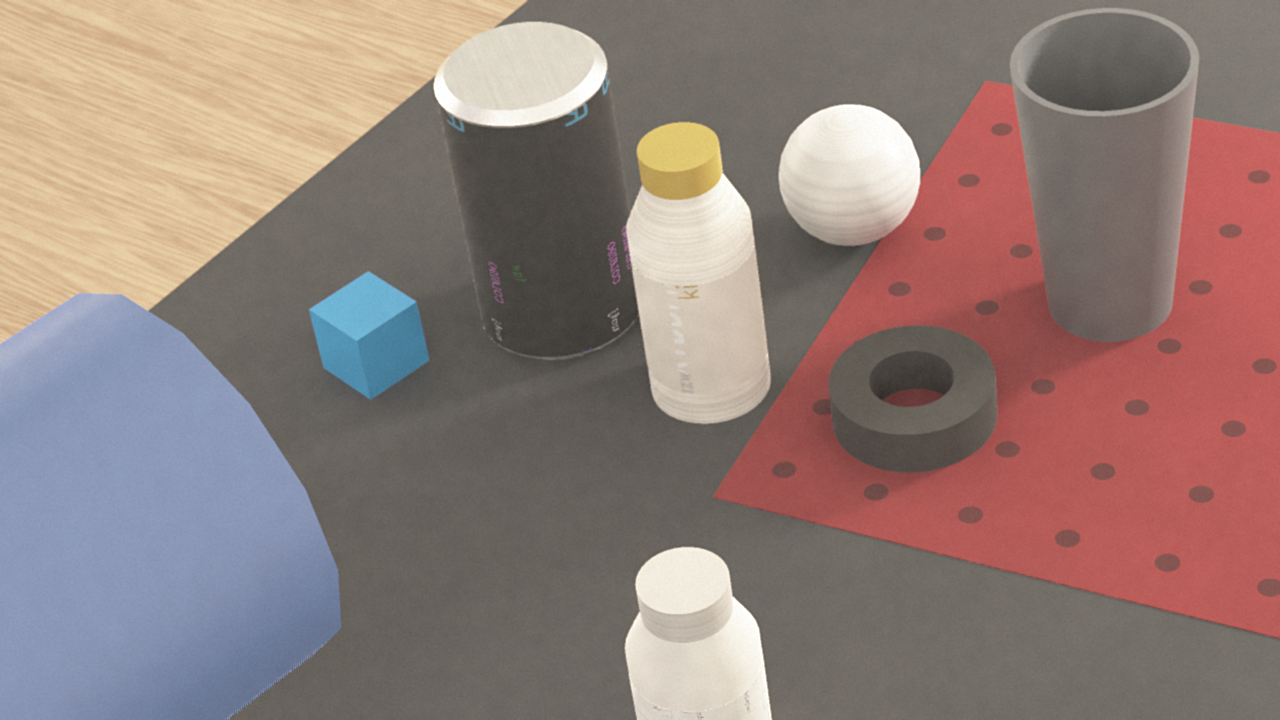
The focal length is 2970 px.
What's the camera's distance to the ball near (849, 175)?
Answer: about 1.172 metres
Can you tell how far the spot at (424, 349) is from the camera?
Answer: about 1.184 metres
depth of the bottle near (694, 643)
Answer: about 0.942 metres
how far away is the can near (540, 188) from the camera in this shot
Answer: about 1.120 metres
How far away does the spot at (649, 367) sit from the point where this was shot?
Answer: about 1.142 metres
